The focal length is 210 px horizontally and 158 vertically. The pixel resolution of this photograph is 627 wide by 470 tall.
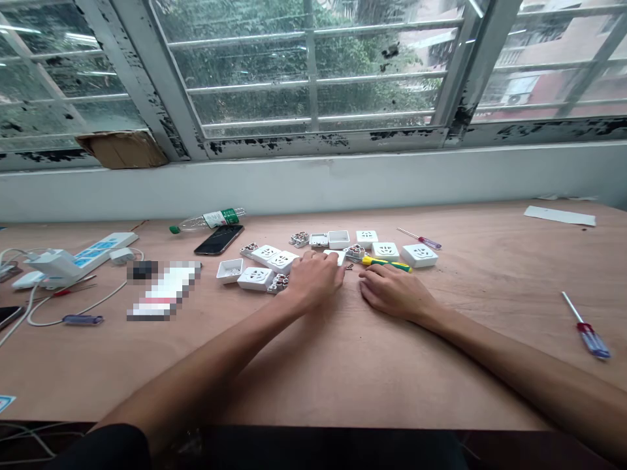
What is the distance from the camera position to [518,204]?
2.138 feet

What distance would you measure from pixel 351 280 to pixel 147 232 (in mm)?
686

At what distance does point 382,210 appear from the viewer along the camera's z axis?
0.675m

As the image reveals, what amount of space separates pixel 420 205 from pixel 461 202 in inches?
5.24

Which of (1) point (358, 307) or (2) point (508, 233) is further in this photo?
(2) point (508, 233)

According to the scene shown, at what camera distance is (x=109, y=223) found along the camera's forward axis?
2.406ft

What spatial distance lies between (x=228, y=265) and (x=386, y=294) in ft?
1.083

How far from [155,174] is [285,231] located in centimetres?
47.7

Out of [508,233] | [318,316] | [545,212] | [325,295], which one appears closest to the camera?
[325,295]

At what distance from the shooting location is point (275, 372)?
267 millimetres

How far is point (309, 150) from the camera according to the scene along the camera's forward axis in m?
0.635

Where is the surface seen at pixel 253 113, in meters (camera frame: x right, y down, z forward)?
(-0.166, -0.448, 0.568)

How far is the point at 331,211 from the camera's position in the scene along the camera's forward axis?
0.695 meters

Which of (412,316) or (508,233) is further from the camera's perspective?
(508,233)

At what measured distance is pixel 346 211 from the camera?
0.691 m

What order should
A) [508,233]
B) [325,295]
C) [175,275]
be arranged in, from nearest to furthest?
[325,295] → [175,275] → [508,233]

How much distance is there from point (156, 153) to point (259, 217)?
38.9 cm

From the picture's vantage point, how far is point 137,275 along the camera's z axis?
1.502ft

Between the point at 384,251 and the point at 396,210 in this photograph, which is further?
the point at 396,210

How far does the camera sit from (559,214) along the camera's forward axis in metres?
0.582

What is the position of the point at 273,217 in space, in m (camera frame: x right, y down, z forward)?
(-0.135, -0.077, 0.686)

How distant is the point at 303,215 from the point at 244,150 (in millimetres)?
322

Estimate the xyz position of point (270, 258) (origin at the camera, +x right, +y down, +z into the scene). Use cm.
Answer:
(-9.2, 6.8, 44.3)
